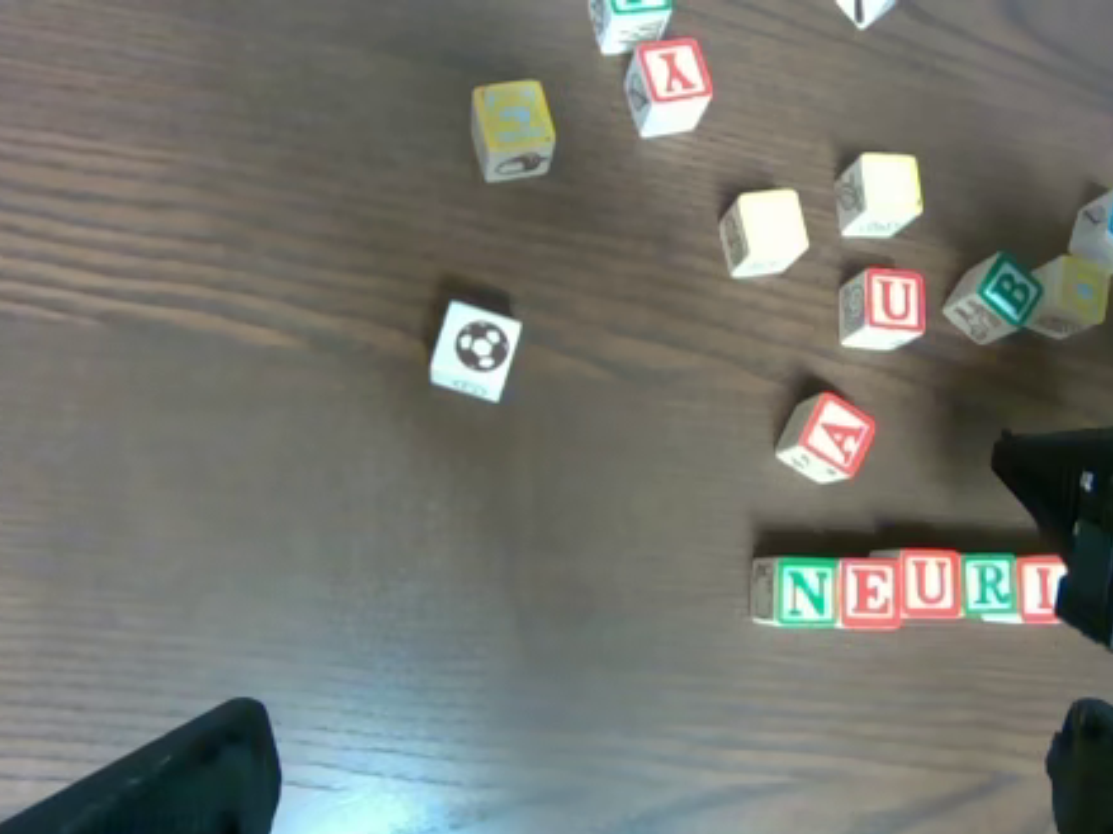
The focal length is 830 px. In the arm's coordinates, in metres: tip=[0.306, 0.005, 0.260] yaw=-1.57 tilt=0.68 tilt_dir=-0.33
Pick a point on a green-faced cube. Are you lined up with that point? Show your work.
Green-faced cube: at (794, 581)
Spot straight below the gripper: (492, 645)
Offset right in the image ≈ 0.126 m
Offset up in the image ≈ 0.028 m
Image right, in the arm's axes = (cos(yaw), sin(yaw)) = (cos(-1.57), sin(-1.57)) = (0.001, -1.000)
Image up, in the arm's axes = (-sin(yaw), cos(yaw)) = (1.000, 0.001)
Move = offset right × image right + offset up × image up = 0.126 × (0.001, -1.000) + 0.028 × (1.000, 0.001) = (0.028, -0.126) m
New position = tip + move = (0.306, 0.005) + (0.028, -0.126) = (0.334, -0.121) m
Length of the move = √(0.028² + (-0.126)²) = 0.129 m
Lined up (within 0.02 m)? 0.129 ≥ 0.02, so no
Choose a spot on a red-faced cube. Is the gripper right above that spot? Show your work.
Red-faced cube: at (886, 292)
Spot straight below the gripper: (492, 645)
Offset right in the image ≈ 0.174 m
Offset up in the image ≈ 0.164 m
Image right, in the arm's axes = (cos(yaw), sin(yaw)) = (cos(-1.57), sin(-1.57)) = (0.001, -1.000)
Image up, in the arm's axes = (-sin(yaw), cos(yaw)) = (1.000, 0.001)
Move = offset right × image right + offset up × image up = 0.174 × (0.001, -1.000) + 0.164 × (1.000, 0.001) = (0.164, -0.174) m
New position = tip + move = (0.306, 0.005) + (0.164, -0.174) = (0.470, -0.169) m
Length of the move = √(0.164² + (-0.174)²) = 0.239 m
Lined up (within 0.02 m)? 0.239 ≥ 0.02, so no
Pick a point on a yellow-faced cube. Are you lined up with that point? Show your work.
Yellow-faced cube: at (513, 128)
Spot straight below the gripper: (492, 645)
Offset right in the image ≈ -0.003 m
Offset up in the image ≈ 0.220 m
Image right, in the arm's axes = (cos(yaw), sin(yaw)) = (cos(-1.57), sin(-1.57)) = (0.001, -1.000)
Image up, in the arm's axes = (-sin(yaw), cos(yaw)) = (1.000, 0.001)
Move = offset right × image right + offset up × image up = -0.003 × (0.001, -1.000) + 0.220 × (1.000, 0.001) = (0.220, 0.003) m
New position = tip + move = (0.306, 0.005) + (0.220, 0.003) = (0.526, 0.008) m
Length of the move = √(0.220² + 0.003²) = 0.220 m
Lined up (within 0.02 m)? 0.220 ≥ 0.02, so no
